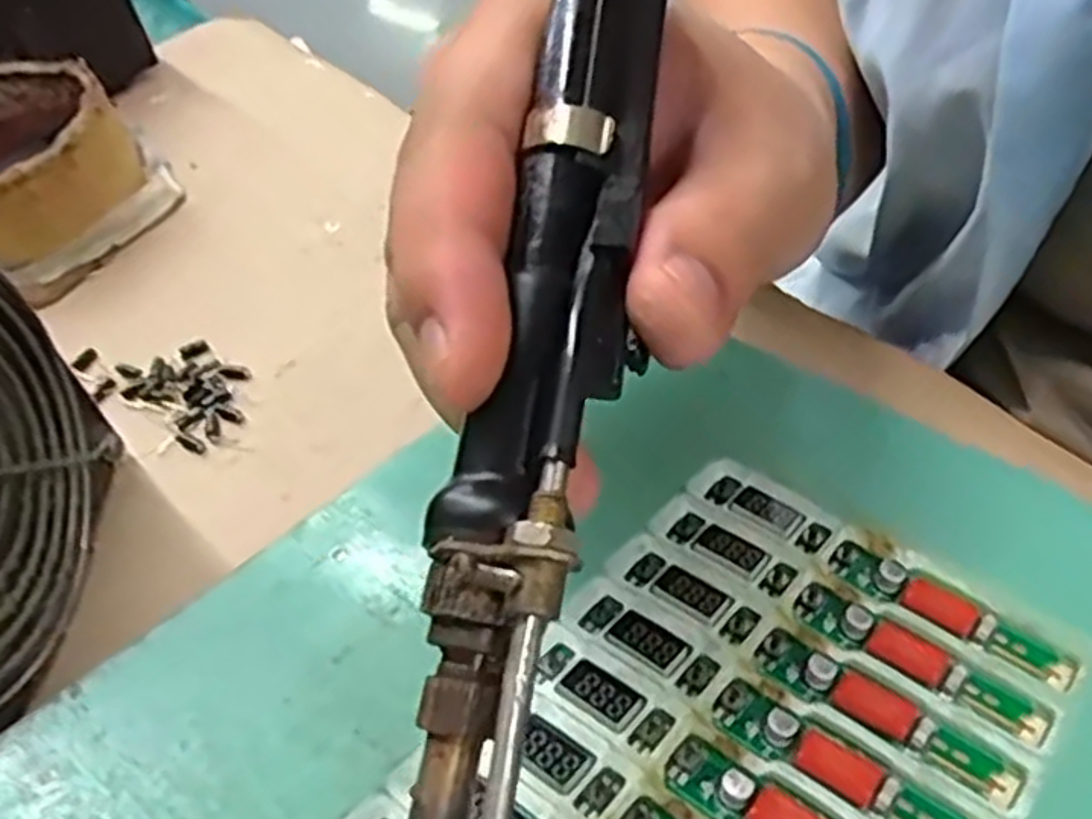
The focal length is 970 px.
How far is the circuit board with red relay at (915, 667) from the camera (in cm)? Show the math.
Endpoints: (799, 596), (1051, 729)
True size ≈ 6.2 cm
Size in pixels = √((1051 - 799)² + (729 - 596)²) = 285 px
Distance = focal length × true size / size in pixels = 970 × 6.2 / 285 = 21.1 cm
